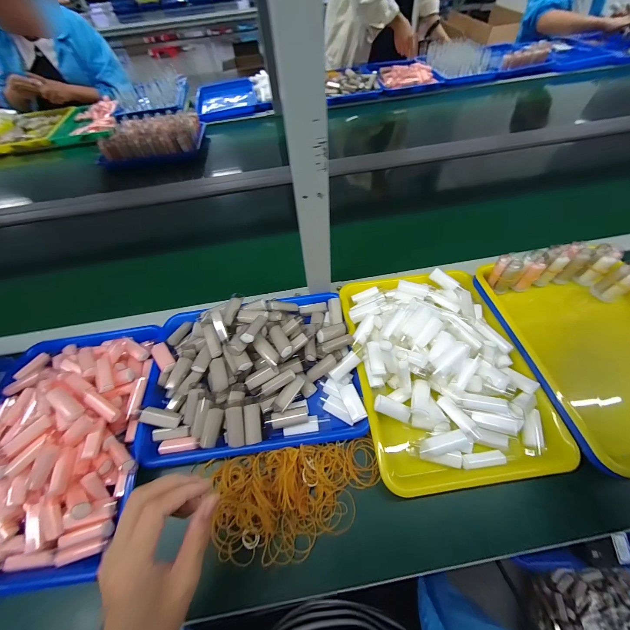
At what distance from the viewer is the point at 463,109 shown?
2.149 metres

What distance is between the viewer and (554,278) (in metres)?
0.465

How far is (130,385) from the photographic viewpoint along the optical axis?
407mm

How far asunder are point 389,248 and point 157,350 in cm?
222.0

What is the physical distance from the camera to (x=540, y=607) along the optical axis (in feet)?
2.256

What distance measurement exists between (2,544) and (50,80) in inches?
57.69

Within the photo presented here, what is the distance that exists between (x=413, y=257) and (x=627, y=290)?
1.910 m

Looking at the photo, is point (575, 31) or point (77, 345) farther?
point (575, 31)

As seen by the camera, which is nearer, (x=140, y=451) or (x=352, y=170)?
(x=140, y=451)

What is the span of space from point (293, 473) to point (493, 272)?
1.449 ft

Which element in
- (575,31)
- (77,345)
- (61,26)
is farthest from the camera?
(575,31)

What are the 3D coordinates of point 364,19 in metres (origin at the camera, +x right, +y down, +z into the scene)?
(0.187, -1.112, 1.016)

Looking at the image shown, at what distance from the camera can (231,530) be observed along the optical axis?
0.331 m

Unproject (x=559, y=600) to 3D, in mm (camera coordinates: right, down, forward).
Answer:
(612, 714, 675)

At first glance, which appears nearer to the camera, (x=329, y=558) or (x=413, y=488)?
(x=413, y=488)

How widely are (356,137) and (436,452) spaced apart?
142.8cm

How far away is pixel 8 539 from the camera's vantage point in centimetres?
32.1

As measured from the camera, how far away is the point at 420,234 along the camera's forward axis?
2200mm

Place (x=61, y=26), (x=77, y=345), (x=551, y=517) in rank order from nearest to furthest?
(x=551, y=517), (x=77, y=345), (x=61, y=26)

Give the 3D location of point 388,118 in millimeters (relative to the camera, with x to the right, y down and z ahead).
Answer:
(347, -926, 1270)

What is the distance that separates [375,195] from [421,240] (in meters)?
0.688

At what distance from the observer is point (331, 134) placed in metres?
1.353

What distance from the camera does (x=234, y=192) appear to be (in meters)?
2.334
